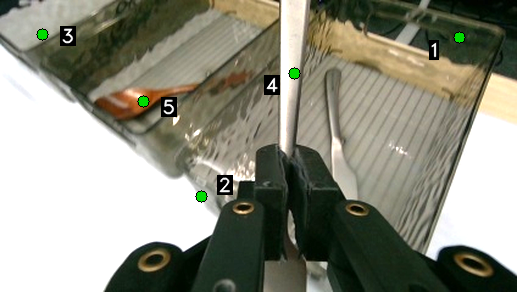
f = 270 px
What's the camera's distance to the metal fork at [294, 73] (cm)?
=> That's 8.2 centimeters.
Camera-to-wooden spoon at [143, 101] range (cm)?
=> Maybe 29.3 centimeters.
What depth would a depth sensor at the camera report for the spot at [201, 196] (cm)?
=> 24.2 centimeters or so.
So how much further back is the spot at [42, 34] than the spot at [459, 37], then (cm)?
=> Estimated 13.5 centimeters.
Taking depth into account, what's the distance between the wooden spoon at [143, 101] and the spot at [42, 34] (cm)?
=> Roughly 23.6 centimeters.
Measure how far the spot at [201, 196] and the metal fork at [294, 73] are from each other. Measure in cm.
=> Roughly 18.6 centimeters in a straight line.
